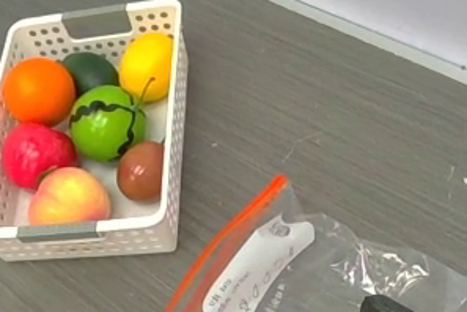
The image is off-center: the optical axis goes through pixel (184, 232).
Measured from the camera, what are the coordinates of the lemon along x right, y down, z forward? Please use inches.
(-1.7, -7.3, 27.0)
